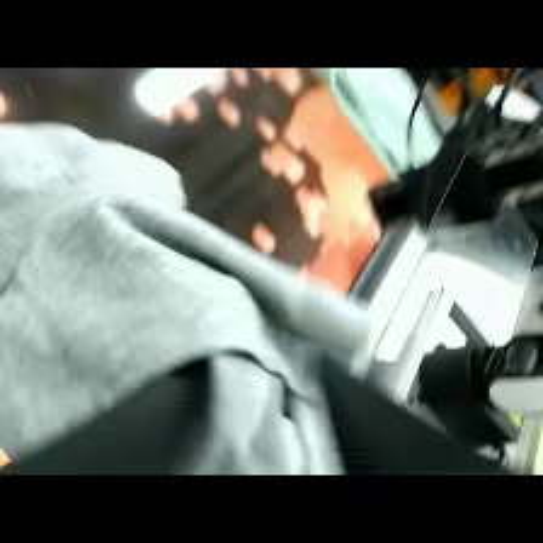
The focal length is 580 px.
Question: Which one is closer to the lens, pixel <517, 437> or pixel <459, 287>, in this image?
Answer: pixel <517, 437>

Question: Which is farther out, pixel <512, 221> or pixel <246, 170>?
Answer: pixel <512, 221>

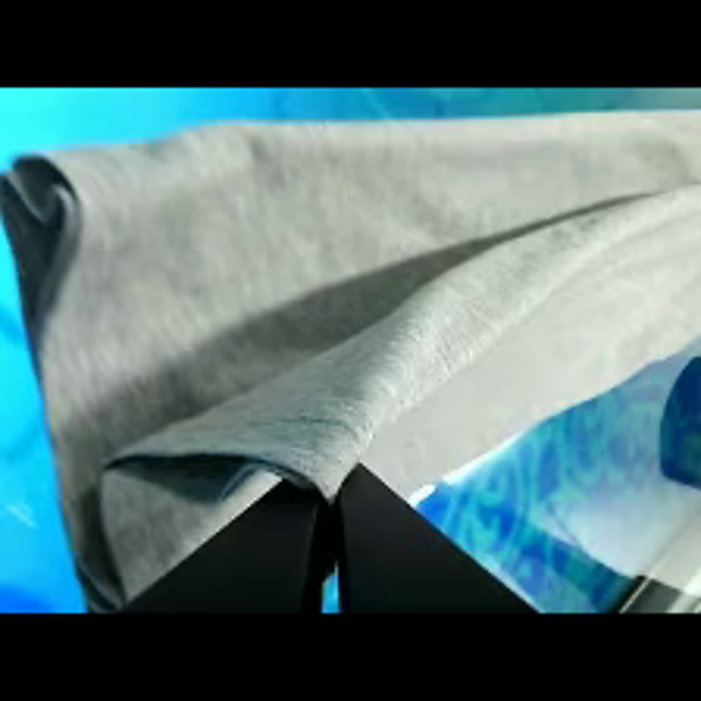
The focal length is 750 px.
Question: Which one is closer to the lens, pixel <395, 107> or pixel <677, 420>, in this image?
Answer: pixel <395, 107>

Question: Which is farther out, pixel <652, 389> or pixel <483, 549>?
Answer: pixel <652, 389>

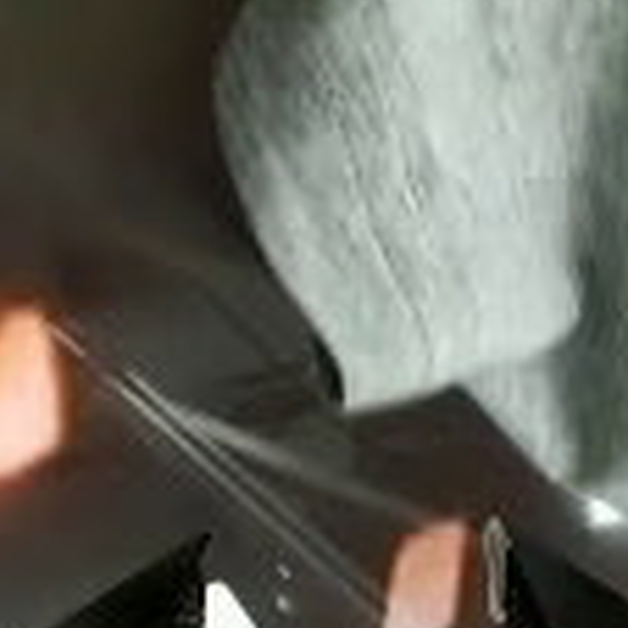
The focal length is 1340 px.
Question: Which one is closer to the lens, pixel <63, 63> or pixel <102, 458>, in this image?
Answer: pixel <63, 63>

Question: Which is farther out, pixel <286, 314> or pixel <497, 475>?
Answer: pixel <497, 475>

